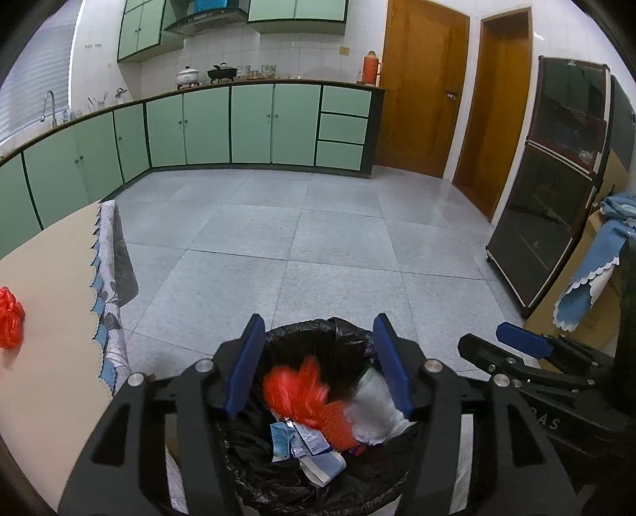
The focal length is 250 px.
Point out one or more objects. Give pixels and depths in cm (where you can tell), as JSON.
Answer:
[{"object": "black-lined trash bin", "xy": [318, 457], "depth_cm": 36.9}, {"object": "red net", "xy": [10, 318]}, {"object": "tabletop", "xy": [52, 298]}]

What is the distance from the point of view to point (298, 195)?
1573mm

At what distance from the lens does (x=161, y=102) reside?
4.980 feet

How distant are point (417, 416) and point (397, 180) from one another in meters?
2.22

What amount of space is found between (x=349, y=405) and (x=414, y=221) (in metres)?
1.27

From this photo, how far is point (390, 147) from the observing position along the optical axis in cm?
230.9

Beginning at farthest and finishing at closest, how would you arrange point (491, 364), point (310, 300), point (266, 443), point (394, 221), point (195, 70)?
point (195, 70) → point (394, 221) → point (310, 300) → point (266, 443) → point (491, 364)

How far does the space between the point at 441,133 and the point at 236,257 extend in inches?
96.16

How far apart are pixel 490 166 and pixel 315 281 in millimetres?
2179

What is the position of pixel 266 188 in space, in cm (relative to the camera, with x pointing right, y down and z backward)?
(-38.1, -50.2, -163.1)

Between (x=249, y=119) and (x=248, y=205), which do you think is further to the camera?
(x=249, y=119)

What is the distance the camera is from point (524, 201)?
2.952 ft

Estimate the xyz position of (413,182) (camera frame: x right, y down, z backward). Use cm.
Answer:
(85.6, -71.9, -206.8)

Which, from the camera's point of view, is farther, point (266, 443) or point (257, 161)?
point (257, 161)

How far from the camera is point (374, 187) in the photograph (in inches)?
71.83

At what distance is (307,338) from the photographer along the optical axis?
0.40 meters

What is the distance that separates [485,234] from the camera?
144.9 cm

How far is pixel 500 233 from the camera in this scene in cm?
108.5
